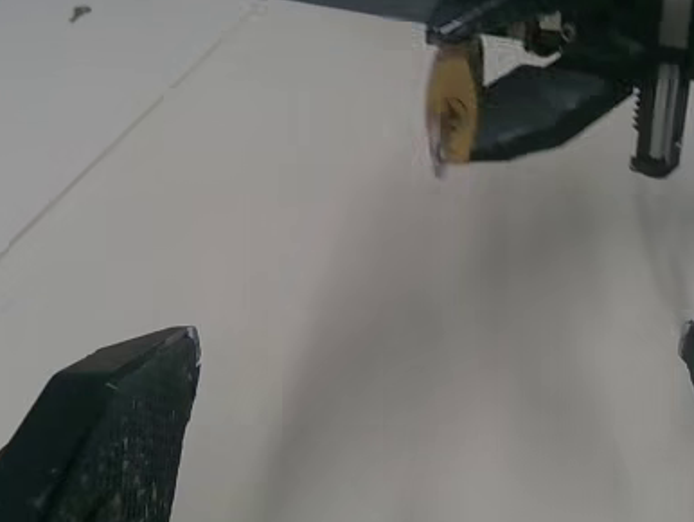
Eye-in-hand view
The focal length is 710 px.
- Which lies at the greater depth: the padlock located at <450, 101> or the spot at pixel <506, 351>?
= spot at pixel <506, 351>
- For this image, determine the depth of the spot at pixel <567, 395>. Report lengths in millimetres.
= 283
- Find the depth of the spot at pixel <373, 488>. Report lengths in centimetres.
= 24.6
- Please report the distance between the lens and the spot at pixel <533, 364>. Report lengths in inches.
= 11.6
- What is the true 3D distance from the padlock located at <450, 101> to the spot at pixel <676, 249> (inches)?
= 10.2
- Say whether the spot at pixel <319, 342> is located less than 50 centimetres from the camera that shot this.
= yes
